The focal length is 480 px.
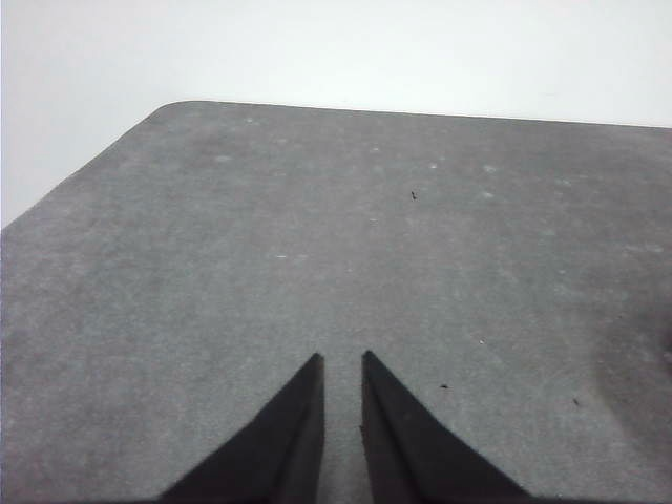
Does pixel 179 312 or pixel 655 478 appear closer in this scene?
pixel 655 478

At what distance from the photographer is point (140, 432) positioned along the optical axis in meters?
0.241

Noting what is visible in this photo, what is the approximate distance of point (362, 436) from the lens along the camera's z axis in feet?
0.803

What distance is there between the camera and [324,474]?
8.94 inches

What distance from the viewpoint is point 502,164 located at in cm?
56.9

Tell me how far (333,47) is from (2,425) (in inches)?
23.74

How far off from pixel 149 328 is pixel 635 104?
2.439 ft

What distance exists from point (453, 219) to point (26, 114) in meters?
0.655

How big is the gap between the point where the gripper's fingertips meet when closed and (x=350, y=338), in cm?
18.3

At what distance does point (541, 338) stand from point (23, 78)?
0.762 metres

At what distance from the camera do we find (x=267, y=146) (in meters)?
0.582

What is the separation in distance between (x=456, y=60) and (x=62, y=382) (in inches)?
24.91

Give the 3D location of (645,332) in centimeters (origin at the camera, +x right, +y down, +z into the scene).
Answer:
(20.2, 5.4, 32.2)

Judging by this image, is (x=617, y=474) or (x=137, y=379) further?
(x=137, y=379)

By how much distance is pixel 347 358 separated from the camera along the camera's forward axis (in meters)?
0.290

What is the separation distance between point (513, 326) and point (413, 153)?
0.313m

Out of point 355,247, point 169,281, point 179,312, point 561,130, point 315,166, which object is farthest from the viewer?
point 561,130

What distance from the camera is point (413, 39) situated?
67.4 centimetres

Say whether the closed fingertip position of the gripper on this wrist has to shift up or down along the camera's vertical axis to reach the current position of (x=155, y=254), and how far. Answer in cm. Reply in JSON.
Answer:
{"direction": "up", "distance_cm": 2.8}

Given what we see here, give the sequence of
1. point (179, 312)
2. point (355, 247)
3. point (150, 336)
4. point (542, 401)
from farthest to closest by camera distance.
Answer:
point (355, 247) → point (179, 312) → point (150, 336) → point (542, 401)

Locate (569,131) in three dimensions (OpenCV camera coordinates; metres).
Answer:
(0.320, -0.171, 0.680)

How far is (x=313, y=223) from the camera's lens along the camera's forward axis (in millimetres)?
429

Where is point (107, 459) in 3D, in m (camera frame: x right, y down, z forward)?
(-0.112, 0.098, 0.228)

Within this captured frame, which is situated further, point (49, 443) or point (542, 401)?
point (542, 401)

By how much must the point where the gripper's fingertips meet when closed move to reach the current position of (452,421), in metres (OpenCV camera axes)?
(0.056, 0.060, 0.131)

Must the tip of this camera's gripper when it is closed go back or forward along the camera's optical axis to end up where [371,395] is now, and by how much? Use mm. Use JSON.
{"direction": "back", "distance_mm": 25}

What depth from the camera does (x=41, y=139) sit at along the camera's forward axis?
0.729m
